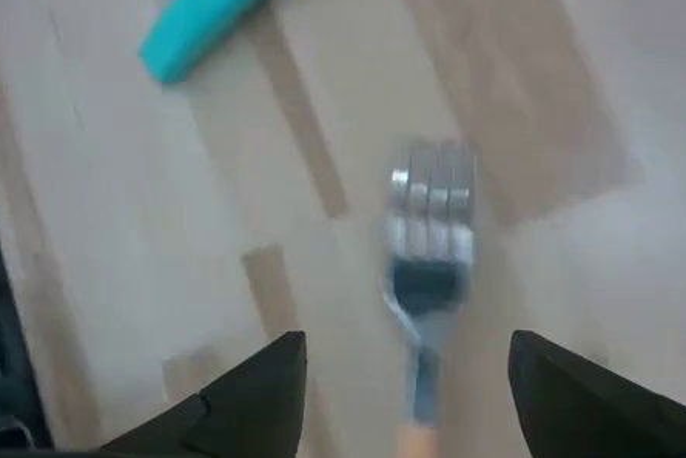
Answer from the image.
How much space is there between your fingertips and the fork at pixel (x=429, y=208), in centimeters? 7.2
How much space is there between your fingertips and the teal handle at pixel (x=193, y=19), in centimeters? 14.5
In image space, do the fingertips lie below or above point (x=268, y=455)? above
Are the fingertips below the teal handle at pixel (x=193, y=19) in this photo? yes
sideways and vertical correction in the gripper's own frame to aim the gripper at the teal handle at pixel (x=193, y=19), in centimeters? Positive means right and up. (-7.1, 7.5)
